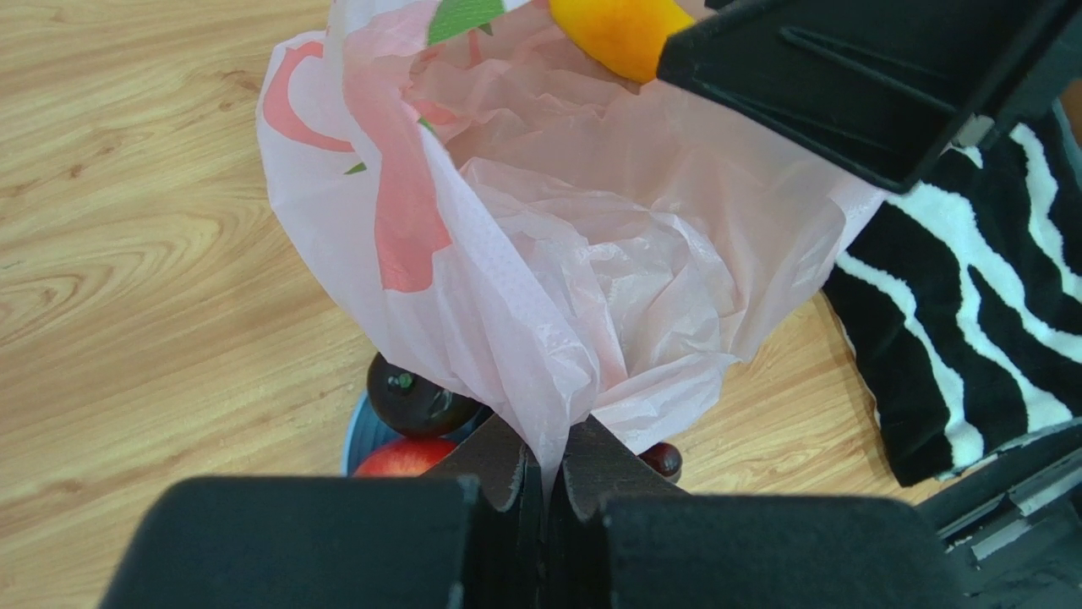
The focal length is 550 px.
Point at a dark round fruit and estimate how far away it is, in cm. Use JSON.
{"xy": [423, 411], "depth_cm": 28.4}
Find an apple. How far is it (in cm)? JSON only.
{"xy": [403, 458], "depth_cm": 28.5}
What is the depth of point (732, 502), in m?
0.033
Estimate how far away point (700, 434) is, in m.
0.391
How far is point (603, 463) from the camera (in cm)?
8.2
